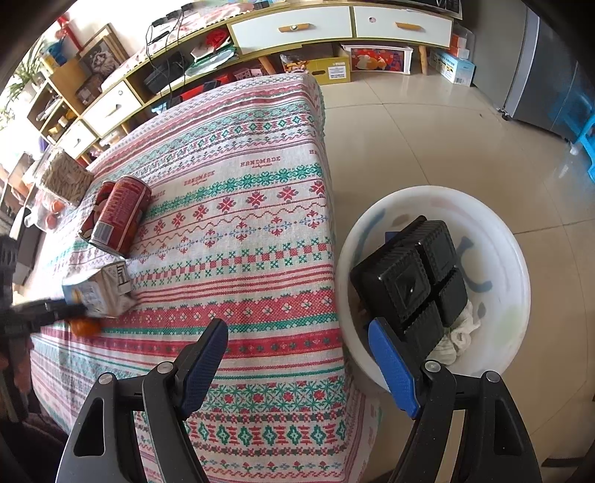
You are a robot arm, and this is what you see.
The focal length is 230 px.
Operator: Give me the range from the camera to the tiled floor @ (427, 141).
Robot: 56.7 centimetres
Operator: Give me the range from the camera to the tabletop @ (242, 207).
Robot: 19.2 centimetres
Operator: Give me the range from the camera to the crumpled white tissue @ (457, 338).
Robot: 19.1 centimetres
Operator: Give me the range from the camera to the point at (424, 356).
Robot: 16.9 centimetres
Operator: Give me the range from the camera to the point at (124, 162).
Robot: 28.6 centimetres
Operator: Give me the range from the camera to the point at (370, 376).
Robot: 14.1 centimetres
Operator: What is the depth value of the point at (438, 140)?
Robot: 56.3 centimetres
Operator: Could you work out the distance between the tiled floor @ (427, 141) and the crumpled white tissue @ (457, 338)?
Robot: 64.0 centimetres
